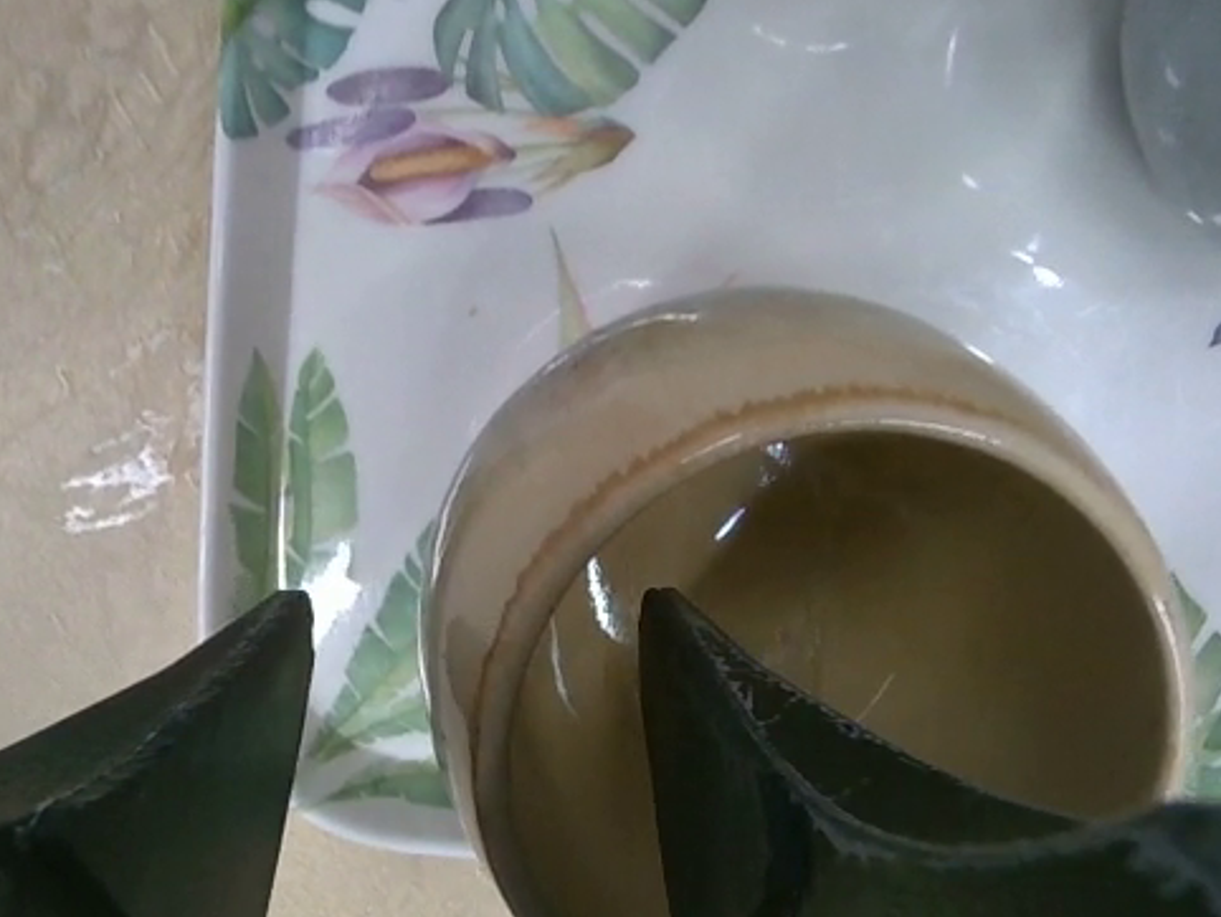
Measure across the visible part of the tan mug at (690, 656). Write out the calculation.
True size: about 8.4 cm
Edge pixels: (450, 774), (1094, 459)
Apparent size = sqrt((1094 - 450)^2 + (774 - 459)^2) = 717 px
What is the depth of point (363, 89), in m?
0.184
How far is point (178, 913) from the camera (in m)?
0.086
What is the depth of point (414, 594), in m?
0.202
